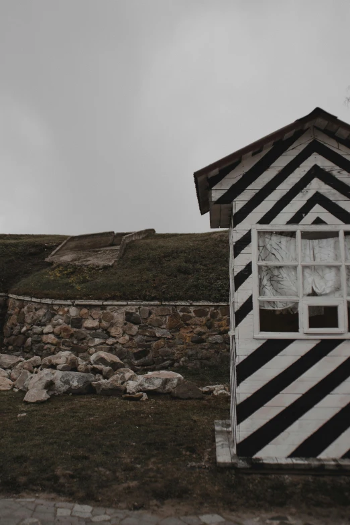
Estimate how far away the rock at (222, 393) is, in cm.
827.3
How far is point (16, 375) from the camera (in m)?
9.20
